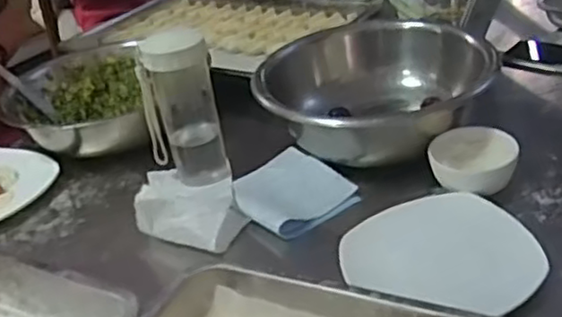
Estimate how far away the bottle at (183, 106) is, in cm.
84.8
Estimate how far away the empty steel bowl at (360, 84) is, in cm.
91.9
